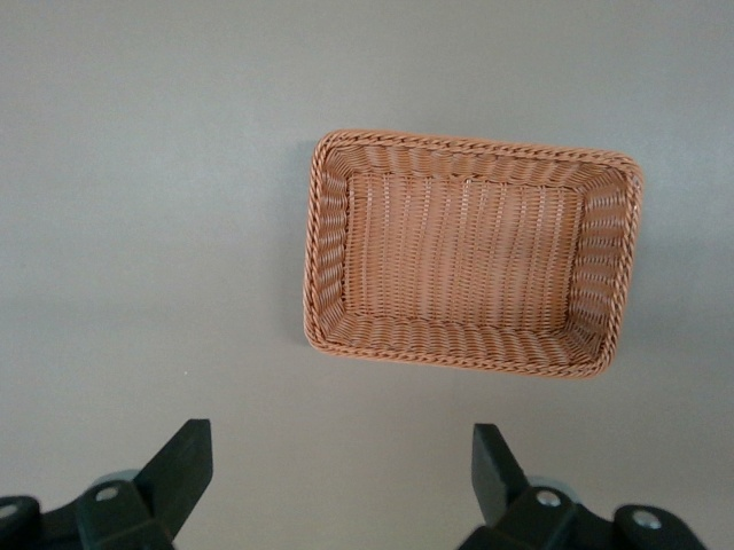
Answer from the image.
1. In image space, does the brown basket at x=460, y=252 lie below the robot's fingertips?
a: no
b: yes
a
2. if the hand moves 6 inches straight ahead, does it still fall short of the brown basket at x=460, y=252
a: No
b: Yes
b
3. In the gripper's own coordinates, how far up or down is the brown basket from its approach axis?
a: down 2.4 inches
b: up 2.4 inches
b
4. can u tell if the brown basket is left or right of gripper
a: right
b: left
a
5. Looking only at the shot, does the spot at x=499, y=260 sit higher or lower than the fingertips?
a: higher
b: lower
a
